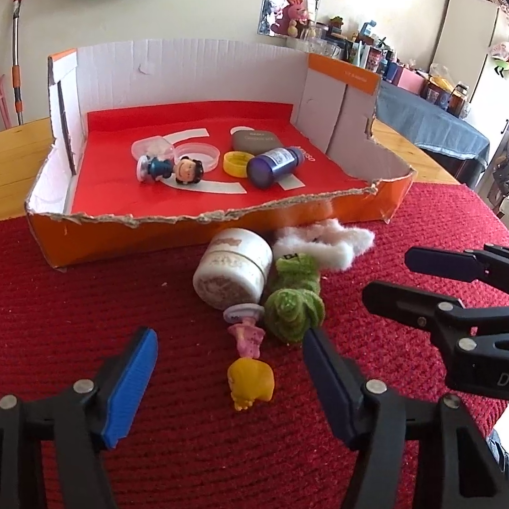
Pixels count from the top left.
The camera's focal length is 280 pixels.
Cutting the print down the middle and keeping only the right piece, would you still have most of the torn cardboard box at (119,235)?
no

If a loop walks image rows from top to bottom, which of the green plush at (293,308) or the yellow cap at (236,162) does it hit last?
the green plush

